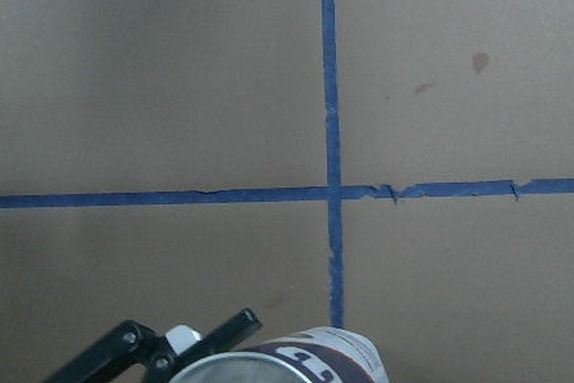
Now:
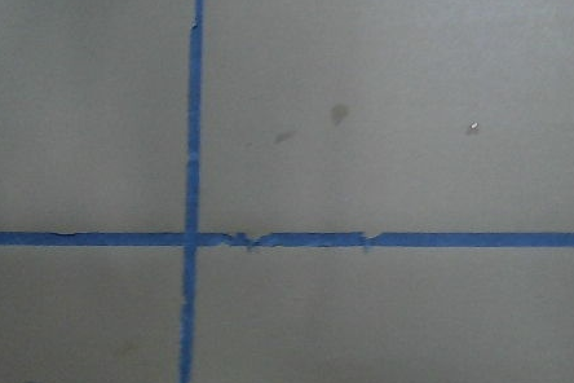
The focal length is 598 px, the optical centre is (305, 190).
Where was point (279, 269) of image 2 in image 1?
[427, 219]
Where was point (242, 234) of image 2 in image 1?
[387, 186]
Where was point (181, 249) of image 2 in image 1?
[326, 202]
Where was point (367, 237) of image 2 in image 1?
[518, 185]
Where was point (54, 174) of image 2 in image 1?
[194, 134]
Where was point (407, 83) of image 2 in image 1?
[551, 28]
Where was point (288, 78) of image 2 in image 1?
[426, 29]
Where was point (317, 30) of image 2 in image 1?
out of view
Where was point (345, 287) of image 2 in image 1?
[496, 235]
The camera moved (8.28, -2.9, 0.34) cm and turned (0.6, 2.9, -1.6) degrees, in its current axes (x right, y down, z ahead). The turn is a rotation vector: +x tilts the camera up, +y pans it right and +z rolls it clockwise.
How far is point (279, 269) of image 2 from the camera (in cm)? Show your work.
Same point in image 1: (427, 219)
Lens distortion: small
With the camera's turn undone = (427, 219) rotated by (-0.6, -2.9, 1.6) degrees = (395, 228)
Parallax in x = 395 - 279 = 116 px
Pixels from centre = 395 - 305 = 90 px
Depth = (focal length × move right - pixels from centre × move ahead) / parallax = (598 × 8.28 - 90 × 0.34) / 116 = (4951.44 - 30.6) / 116 = 4920.84 / 116 = 42.4 cm
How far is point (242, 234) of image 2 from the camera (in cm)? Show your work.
Same point in image 1: (387, 186)
Lens distortion: small
With the camera's turn undone = (387, 186) rotated by (-0.6, -2.9, 1.6) degrees = (356, 194)
Parallax in x = 356 - 242 = 114 px
Pixels from centre = 356 - 305 = 51 px
Depth = (focal length × move right - pixels from centre × move ahead) / parallax = (598 × 8.28 - 51 × 0.34) / 114 = (4951.44 - 17.34) / 114 = 4934.1 / 114 = 43.3 cm
